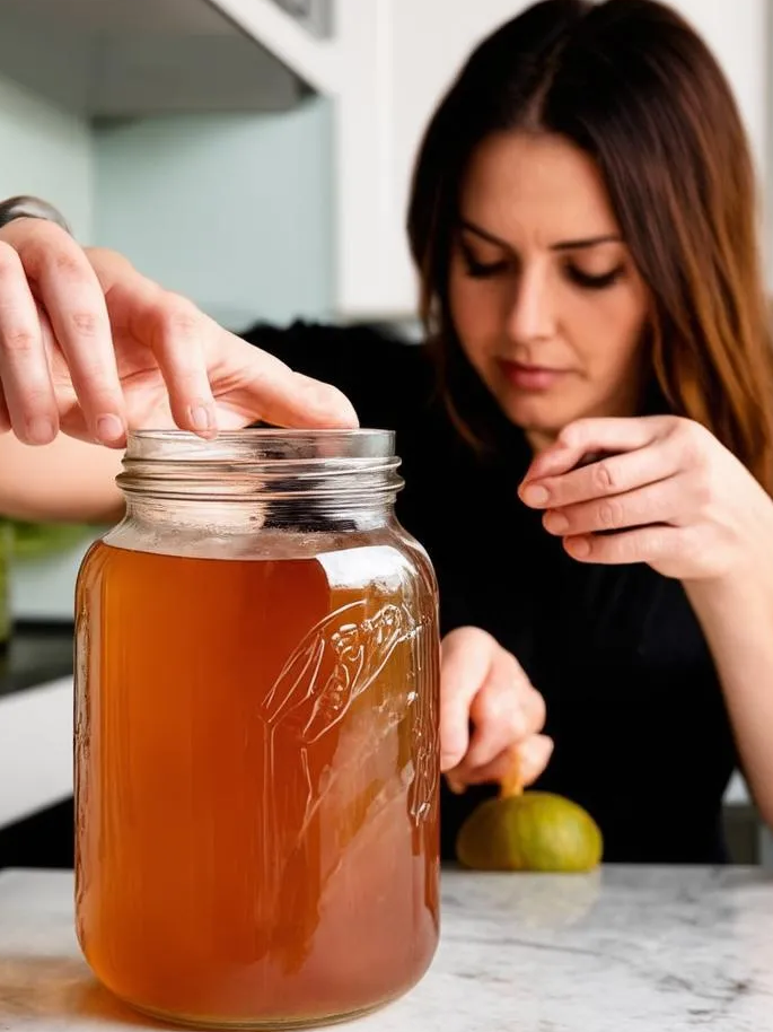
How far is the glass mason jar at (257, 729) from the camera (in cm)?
57.1
